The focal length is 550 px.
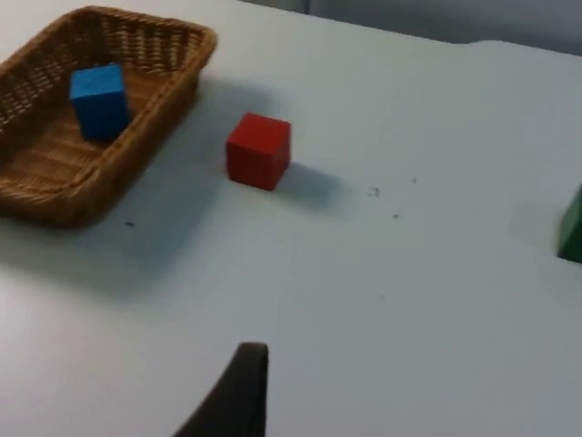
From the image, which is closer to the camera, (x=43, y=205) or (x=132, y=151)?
(x=43, y=205)

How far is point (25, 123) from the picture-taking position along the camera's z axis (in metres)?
0.605

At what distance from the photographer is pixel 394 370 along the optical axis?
0.423 metres

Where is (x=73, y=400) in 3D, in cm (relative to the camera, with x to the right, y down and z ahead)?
(-15.9, 12.2, 41.2)

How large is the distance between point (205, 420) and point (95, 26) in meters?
0.683

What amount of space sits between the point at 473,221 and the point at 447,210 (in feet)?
0.083

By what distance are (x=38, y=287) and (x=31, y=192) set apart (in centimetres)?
8.3

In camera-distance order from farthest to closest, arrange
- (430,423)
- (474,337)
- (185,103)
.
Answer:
(185,103)
(474,337)
(430,423)

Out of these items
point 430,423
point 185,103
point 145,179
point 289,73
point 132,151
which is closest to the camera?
point 430,423

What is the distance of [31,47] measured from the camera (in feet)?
2.001

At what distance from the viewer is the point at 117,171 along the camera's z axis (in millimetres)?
520

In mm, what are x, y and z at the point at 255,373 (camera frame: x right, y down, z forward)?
(-6, 25, 99)

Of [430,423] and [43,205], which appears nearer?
[430,423]

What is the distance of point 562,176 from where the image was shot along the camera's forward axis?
1.843ft

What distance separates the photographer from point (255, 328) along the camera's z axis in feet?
1.473

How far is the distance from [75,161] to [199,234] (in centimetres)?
16.3

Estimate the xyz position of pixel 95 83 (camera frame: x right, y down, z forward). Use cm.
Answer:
(-19.5, -15.2, 56.3)

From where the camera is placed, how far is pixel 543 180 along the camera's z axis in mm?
558

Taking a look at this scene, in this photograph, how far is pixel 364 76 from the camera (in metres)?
0.683

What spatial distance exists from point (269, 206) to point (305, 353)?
16.3 cm

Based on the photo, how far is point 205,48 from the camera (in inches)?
23.74

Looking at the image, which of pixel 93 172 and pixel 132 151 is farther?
pixel 132 151

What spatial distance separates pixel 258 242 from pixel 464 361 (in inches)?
7.97
